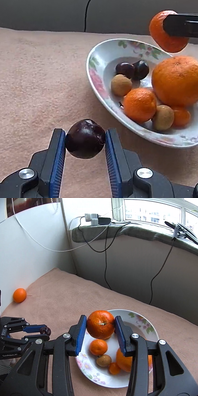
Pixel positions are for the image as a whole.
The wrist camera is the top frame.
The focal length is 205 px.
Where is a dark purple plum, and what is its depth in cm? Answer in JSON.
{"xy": [85, 138], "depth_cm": 11.1}
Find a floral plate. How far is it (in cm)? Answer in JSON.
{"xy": [96, 60], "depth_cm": 24.9}
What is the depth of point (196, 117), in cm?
23.5
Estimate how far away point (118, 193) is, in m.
0.071
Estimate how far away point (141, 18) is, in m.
0.531
